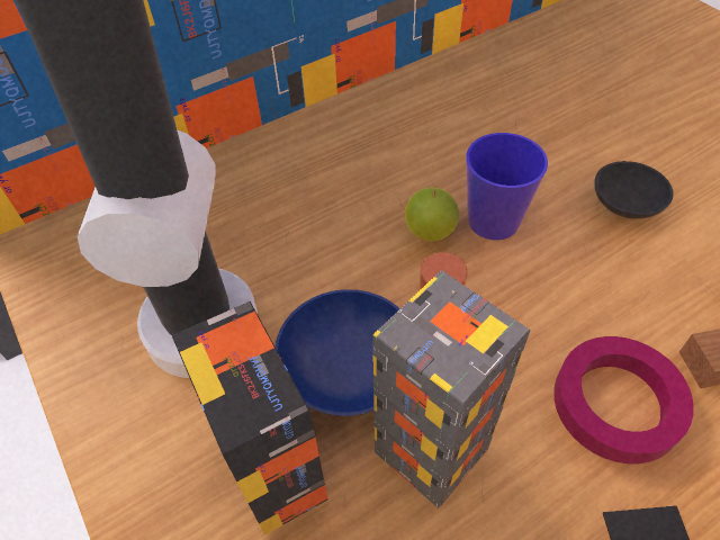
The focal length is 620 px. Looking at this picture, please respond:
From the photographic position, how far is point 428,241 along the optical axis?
701 mm

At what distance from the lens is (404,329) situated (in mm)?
398

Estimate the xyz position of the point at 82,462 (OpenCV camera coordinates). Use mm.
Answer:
(-246, 171, 554)

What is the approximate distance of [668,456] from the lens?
0.544m

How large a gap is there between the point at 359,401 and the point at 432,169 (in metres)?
0.327

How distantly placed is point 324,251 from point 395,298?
101 millimetres

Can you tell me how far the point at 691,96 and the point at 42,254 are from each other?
85.0 cm

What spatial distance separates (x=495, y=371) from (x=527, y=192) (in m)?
0.297

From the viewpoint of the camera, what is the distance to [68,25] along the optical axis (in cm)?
33.4

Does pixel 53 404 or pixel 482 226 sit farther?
pixel 482 226

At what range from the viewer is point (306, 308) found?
611 millimetres

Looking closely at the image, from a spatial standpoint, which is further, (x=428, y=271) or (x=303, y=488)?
(x=428, y=271)

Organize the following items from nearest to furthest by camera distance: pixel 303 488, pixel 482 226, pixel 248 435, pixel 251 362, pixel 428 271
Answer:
pixel 248 435, pixel 251 362, pixel 303 488, pixel 428 271, pixel 482 226

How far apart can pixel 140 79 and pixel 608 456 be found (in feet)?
1.550

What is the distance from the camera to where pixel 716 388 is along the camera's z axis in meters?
0.582

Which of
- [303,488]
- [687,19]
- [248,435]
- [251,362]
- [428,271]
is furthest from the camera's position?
[687,19]

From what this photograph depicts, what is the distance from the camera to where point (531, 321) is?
0.633 metres

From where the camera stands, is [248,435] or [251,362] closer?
[248,435]

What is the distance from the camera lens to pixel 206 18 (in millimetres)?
687

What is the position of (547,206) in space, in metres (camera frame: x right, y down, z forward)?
(0.219, -0.074, 0.729)

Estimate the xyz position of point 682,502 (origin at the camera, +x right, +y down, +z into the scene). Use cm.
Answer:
(26.9, 19.4, 52.0)

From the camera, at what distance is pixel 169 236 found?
450 mm

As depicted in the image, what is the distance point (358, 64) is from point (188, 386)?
1.631 ft
